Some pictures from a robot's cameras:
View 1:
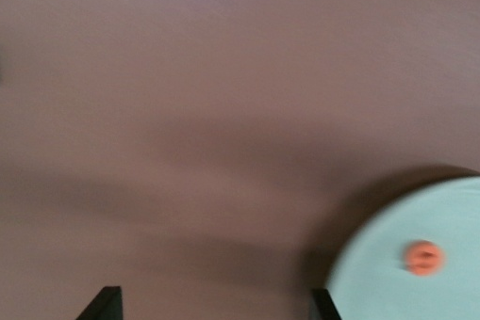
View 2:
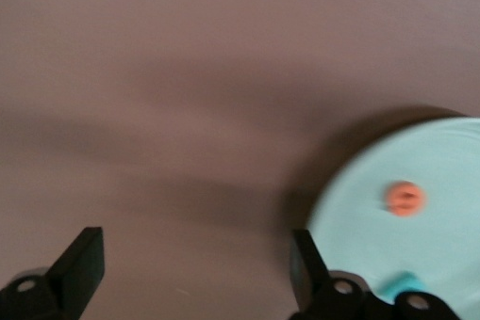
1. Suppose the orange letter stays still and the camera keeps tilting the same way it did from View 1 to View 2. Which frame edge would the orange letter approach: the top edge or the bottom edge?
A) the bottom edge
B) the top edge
B
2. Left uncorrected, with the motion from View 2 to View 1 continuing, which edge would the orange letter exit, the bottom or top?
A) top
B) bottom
B
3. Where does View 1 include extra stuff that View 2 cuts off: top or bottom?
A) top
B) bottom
A
